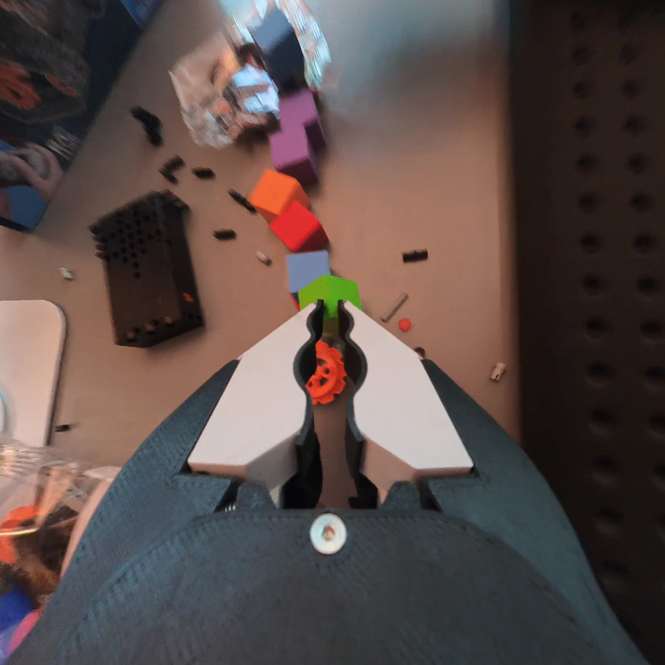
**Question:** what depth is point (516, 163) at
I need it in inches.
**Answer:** 6.9 inches, roughly.

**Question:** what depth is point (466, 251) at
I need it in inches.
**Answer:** 7.2 inches, roughly.

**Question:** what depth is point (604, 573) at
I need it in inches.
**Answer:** 5.1 inches, roughly.

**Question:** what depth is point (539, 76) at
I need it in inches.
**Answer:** 6.7 inches, roughly.

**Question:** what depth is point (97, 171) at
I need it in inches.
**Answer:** 10.5 inches, roughly.

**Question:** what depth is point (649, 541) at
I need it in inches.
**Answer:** 5.0 inches, roughly.

